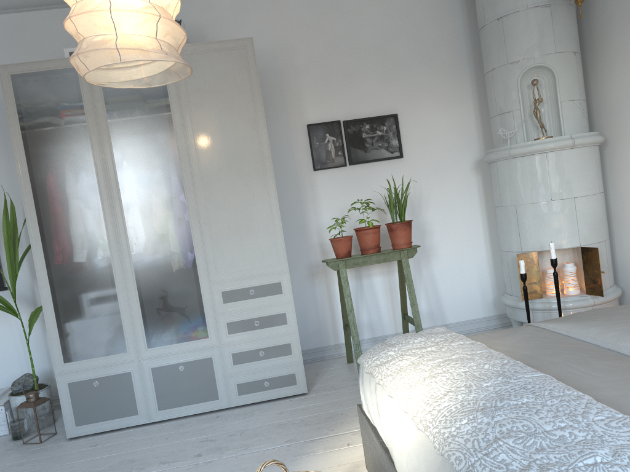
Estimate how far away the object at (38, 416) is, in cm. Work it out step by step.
Edges: (29, 389), (39, 443)
Actual size ~ 33.4 cm
Size in the image = sqrt((39 - 29)**2 + (443 - 389)**2) = 55 px
Focal length ~ 550 px
Depth = focal length * actual size / size in the image = 550 * 33.4 / 55 = 334.0 cm
